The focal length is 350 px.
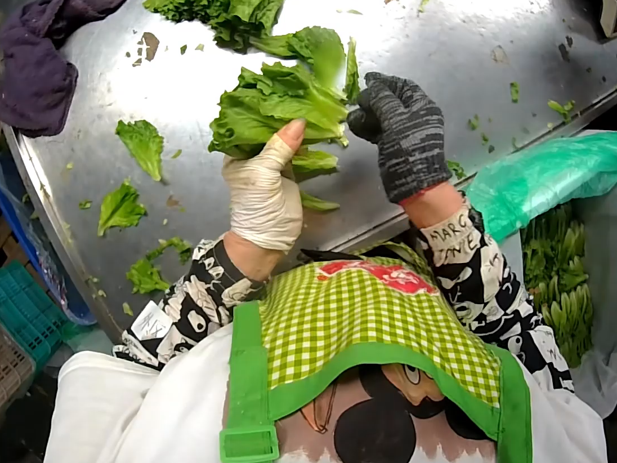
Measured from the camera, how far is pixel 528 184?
15.60 inches

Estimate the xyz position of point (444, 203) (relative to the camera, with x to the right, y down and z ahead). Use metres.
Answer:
(0.123, -0.025, 0.294)

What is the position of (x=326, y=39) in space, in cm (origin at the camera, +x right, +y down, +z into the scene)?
(2.9, -24.4, 39.4)

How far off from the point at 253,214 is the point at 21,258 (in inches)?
55.80

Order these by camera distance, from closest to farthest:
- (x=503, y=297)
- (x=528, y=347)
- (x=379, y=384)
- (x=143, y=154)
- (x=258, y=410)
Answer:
1. (x=258, y=410)
2. (x=379, y=384)
3. (x=528, y=347)
4. (x=503, y=297)
5. (x=143, y=154)

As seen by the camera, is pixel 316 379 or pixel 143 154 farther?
pixel 143 154

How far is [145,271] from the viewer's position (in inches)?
17.69

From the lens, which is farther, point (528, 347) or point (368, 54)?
point (368, 54)

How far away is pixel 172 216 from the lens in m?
0.445

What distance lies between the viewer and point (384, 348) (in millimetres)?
182

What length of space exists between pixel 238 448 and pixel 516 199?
0.416 meters

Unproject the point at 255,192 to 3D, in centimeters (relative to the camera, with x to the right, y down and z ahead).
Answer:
(-4.3, -3.2, 27.5)

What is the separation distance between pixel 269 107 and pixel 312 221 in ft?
0.725

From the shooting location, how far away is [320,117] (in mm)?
287

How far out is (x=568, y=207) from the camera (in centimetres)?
55.1

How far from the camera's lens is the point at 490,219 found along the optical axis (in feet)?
1.268

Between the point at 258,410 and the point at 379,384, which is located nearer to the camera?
the point at 258,410

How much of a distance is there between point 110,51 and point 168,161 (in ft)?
0.629

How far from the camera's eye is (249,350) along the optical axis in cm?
20.8

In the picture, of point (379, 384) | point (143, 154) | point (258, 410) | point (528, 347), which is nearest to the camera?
point (258, 410)

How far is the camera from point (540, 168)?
397mm

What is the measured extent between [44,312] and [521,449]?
153.8 cm

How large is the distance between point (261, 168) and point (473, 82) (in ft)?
1.252
